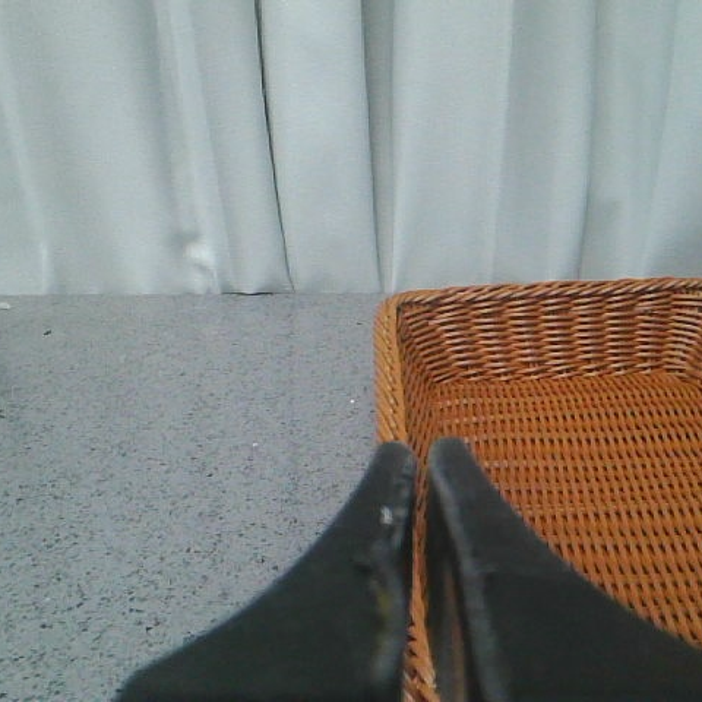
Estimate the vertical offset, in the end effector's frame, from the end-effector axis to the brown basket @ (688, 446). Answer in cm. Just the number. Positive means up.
-13.5
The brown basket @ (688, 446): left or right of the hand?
right
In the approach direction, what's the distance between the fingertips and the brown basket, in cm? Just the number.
25.4
